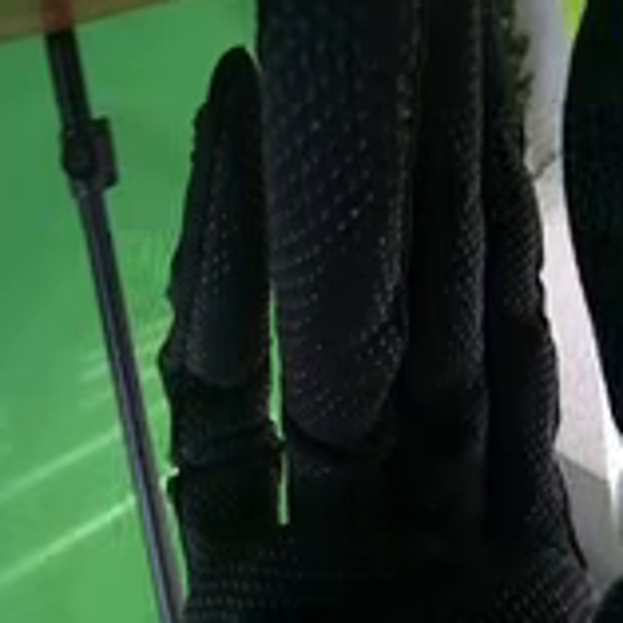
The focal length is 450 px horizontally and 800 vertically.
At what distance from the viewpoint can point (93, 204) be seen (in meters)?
0.375

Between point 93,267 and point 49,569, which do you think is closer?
point 93,267

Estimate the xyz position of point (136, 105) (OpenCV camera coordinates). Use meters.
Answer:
(-0.406, -0.275, 1.108)

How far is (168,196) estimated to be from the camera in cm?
113.8

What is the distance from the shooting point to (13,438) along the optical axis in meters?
1.128

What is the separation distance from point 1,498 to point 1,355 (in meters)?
0.190

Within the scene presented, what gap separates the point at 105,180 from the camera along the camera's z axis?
1.241ft

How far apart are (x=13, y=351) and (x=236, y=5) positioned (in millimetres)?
683

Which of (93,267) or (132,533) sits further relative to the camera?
(132,533)

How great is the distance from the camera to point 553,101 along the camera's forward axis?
8.454ft

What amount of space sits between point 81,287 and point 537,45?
255.1cm

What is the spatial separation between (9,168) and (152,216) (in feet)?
0.961

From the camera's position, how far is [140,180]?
1123mm

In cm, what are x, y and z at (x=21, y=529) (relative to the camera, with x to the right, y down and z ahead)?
(-67.4, 28.8, 115.2)

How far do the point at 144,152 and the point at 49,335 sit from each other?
32.1 cm

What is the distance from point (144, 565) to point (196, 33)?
2.528 feet

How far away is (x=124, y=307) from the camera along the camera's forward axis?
0.390 meters

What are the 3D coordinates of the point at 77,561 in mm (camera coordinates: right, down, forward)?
(-568, 345, 1187)

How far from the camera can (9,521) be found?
45.01 inches

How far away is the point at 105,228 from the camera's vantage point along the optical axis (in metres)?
0.383
